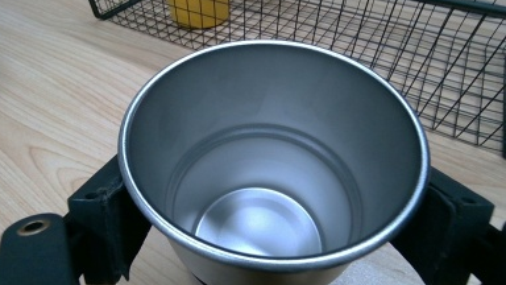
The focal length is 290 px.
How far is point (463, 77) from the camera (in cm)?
22.2
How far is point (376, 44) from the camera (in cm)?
25.5
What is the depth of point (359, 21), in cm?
28.4
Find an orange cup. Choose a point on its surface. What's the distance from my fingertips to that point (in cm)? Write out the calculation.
Where the fingertips would meet: pixel (260, 168), depth ≈ 11.2 cm
Orange cup: pixel (198, 8), depth ≈ 26.2 cm
Forward = object depth - fingertip depth = 26.2 - 11.2 = 15.0 cm
Right of the fingertips ≈ -4.5 cm
Down from the fingertips ≈ -13.8 cm
Distance = √(forward² + right² + down²) = √(15.0² + (-4.5)² + (-13.8)²) = 20.9 cm
